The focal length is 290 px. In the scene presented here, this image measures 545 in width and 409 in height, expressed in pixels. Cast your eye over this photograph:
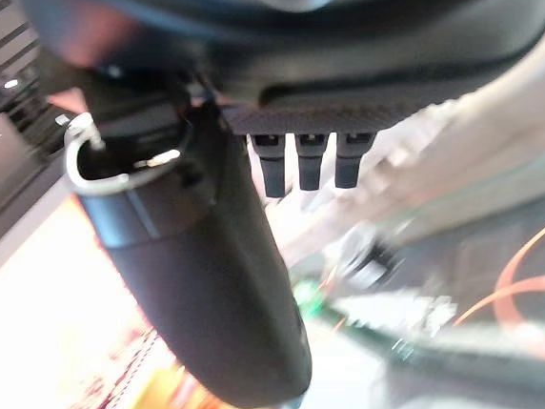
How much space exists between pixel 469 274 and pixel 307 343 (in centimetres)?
27.4

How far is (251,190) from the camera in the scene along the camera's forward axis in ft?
0.230

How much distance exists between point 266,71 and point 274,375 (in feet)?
0.281

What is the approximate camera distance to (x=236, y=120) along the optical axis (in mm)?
70

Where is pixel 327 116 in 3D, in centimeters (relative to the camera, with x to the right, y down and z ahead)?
(1.3, -2.1, 6.8)

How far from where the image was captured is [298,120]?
72 millimetres

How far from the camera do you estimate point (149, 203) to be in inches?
2.02

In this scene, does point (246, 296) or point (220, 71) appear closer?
point (220, 71)

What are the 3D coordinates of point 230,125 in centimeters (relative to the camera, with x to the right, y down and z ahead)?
(-1.0, -1.9, 7.1)

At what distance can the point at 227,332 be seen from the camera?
73 millimetres

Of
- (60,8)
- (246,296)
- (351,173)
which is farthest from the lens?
(351,173)

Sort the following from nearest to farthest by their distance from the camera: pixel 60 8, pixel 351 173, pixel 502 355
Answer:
pixel 60 8 < pixel 351 173 < pixel 502 355

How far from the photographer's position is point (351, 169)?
0.144 meters

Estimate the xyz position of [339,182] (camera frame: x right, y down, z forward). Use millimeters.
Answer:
(36, -12, 154)

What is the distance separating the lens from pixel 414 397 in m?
0.272

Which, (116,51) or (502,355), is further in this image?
(502,355)

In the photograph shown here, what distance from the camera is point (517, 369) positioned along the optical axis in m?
0.203

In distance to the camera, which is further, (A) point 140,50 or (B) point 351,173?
(B) point 351,173

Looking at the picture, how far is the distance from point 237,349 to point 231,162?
5.1 centimetres

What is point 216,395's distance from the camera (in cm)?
9.0

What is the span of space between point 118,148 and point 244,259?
0.033 m

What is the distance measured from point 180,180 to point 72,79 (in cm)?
2.4

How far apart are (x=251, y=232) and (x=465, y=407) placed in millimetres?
274
